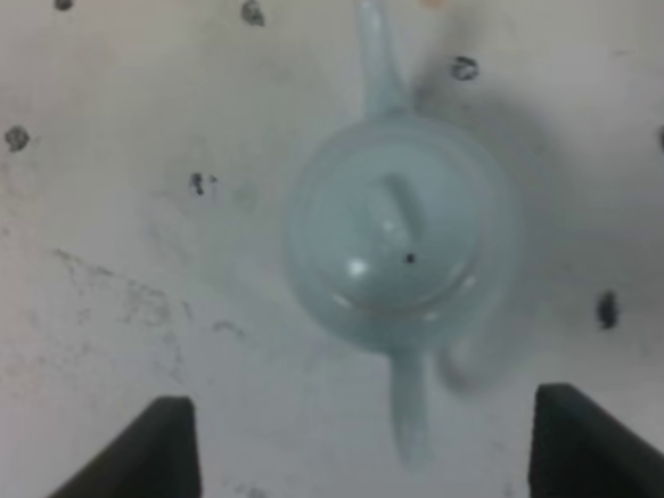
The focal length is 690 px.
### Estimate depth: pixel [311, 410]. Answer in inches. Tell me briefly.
10.1 inches from the camera.

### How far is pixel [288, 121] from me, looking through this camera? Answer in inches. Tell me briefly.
Estimated at 10.6 inches.

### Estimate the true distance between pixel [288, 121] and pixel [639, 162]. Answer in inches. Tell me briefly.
About 5.1 inches, straight-line.

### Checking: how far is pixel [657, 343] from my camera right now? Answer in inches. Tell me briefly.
That's 9.5 inches.

